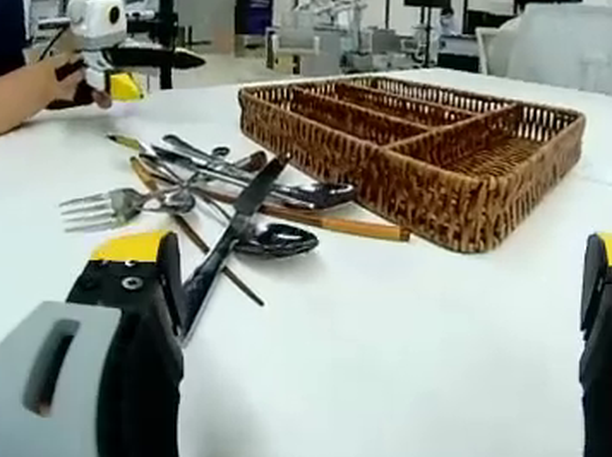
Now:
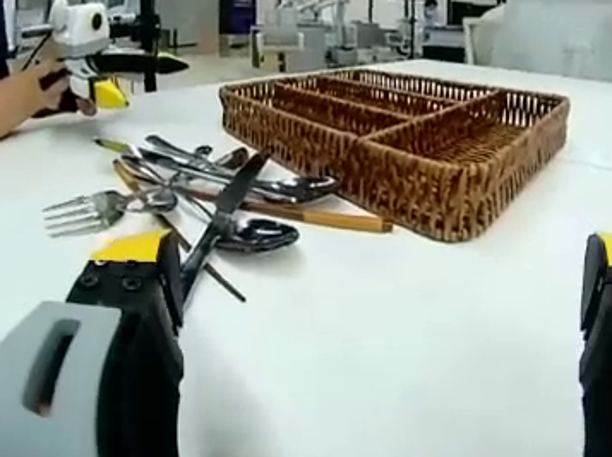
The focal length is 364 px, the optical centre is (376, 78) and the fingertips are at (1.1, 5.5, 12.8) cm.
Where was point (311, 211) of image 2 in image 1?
[329, 217]
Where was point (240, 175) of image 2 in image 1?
[259, 178]
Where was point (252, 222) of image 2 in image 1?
[271, 226]
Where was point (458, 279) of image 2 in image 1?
[473, 290]
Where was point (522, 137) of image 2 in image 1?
[539, 153]
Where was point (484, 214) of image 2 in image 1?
[500, 227]
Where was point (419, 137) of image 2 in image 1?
[437, 148]
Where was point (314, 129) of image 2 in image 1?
[335, 136]
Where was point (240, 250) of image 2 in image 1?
[259, 254]
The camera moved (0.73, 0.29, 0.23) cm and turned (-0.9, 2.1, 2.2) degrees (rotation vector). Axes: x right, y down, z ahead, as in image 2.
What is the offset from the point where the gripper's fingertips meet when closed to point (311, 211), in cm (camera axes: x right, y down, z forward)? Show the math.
In image 1: (329, 217)
Lens distortion: too large to triangulate
Estimated depth ≈ 23.4 cm
Right of the camera ≈ -4.5 cm
Down from the camera ≈ 9.1 cm
From the fingertips = (right, down, depth) - fingertips = (-4.5, 9.1, 23.4) - (1.1, 5.5, 12.8) = (-5.6, 3.6, 10.6) cm
Is that point where the fingertips would close? no
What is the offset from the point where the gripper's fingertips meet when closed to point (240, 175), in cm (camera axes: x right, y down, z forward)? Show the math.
In image 1: (259, 178)
Lens distortion: too large to triangulate
Estimated depth ≈ 26.6 cm
Right of the camera ≈ -10.8 cm
Down from the camera ≈ 7.7 cm
From the fingertips = (right, down, depth) - fingertips = (-10.8, 7.7, 26.6) - (1.1, 5.5, 12.8) = (-11.9, 2.2, 13.8) cm
Is that point where the fingertips would close? no
